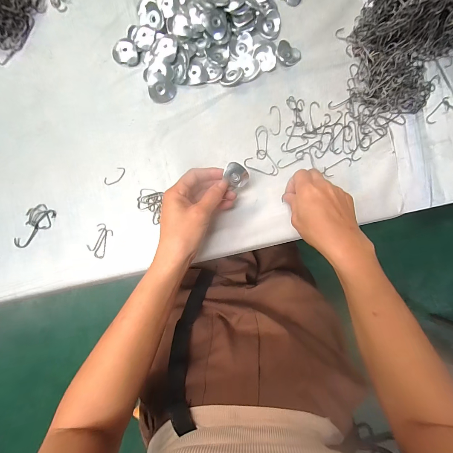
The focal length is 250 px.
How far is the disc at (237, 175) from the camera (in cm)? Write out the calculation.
Endpoints: (226, 166), (245, 185)
True size ≈ 3.3 cm
Size in pixels = sqrt((245 - 226)^2 + (185 - 166)^2) = 27 px
Depth = focal length * true size / size in pixels = 250 * 3.3 / 27 = 30.6 cm
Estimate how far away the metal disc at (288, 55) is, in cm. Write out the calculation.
Endpoints: (278, 44), (300, 60)
True size ≈ 3.9 cm
Size in pixels = sqrt((300 - 278)^2 + (60 - 44)^2) = 27 px
Depth = focal length * true size / size in pixels = 250 * 3.9 / 27 = 36.1 cm
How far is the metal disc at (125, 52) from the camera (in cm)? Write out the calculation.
Endpoints: (126, 38), (126, 65)
True size ≈ 3.9 cm
Size in pixels = 65 - 38 = 27 px
Depth = focal length * true size / size in pixels = 250 * 3.9 / 27 = 36.1 cm
